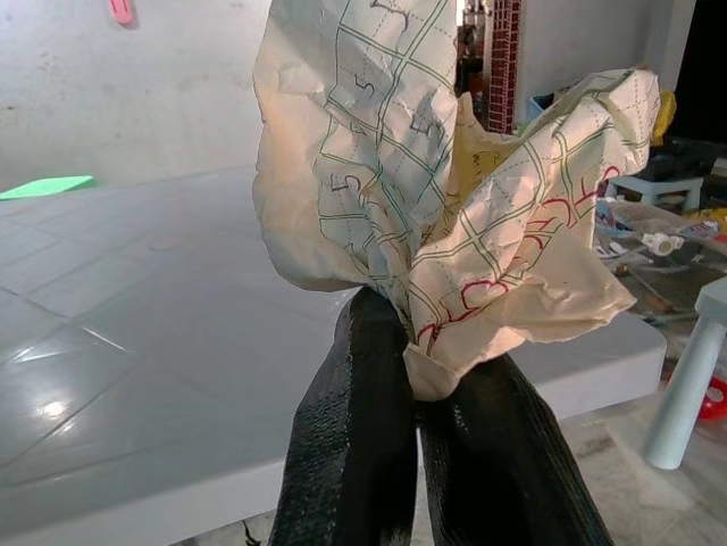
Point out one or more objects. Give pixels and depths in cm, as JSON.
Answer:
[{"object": "crumpled paper", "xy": [442, 193], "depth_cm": 8.3}]

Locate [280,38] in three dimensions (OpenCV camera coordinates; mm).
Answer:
(-22, -62, 120)

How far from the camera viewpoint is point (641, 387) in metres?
0.320

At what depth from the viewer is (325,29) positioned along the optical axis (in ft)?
0.353

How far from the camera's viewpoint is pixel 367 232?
100mm

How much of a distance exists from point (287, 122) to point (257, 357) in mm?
279

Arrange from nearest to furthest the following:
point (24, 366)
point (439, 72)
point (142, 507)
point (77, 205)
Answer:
point (439, 72) → point (142, 507) → point (24, 366) → point (77, 205)

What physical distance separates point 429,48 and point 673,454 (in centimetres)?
119.1

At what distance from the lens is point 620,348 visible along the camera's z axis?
32.8cm

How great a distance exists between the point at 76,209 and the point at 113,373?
62.0 centimetres

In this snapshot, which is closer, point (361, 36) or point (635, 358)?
point (361, 36)

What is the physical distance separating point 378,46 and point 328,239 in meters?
0.044

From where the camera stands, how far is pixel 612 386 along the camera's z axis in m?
0.315

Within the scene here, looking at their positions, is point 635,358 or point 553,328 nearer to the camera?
point 553,328

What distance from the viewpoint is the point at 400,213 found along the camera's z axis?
0.304 ft

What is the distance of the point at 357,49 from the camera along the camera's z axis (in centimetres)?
10.3

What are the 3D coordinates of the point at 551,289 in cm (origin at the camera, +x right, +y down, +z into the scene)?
(2.8, 0.2, 6.8)

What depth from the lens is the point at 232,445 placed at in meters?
0.289
